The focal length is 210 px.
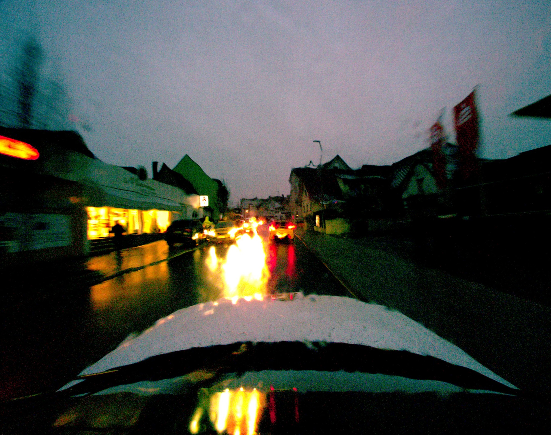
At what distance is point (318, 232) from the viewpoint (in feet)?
66.8

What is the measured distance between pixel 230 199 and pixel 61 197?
649 inches

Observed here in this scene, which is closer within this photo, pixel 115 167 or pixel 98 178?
pixel 98 178

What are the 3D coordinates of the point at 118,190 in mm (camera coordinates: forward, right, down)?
(11917, -9268, -1449)

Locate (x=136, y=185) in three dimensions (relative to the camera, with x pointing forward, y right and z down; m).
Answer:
(14.30, -9.93, -2.13)

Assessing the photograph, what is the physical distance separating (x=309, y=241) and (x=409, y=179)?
57.1 ft

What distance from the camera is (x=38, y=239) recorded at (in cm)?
841

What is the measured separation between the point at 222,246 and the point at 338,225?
1006 centimetres

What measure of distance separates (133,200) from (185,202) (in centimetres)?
990

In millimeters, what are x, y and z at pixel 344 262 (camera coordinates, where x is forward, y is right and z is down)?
(6701, 2128, 1488)

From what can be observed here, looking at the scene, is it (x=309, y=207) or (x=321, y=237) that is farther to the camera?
(x=309, y=207)

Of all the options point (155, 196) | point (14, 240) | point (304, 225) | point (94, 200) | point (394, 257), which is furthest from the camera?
point (304, 225)

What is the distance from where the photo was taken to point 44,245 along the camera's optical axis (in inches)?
341

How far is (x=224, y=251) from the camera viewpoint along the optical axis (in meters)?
14.0

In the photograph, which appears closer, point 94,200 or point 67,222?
point 67,222

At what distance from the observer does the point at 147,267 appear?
746 cm

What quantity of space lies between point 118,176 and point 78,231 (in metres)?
4.11

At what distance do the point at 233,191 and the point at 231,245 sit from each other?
485 inches

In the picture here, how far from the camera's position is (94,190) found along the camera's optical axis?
10.6 m

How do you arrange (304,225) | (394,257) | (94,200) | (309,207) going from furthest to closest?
1. (309,207)
2. (304,225)
3. (94,200)
4. (394,257)

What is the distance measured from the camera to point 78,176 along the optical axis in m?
9.99

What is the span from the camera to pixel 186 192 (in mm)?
22673

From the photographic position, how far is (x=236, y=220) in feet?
52.1
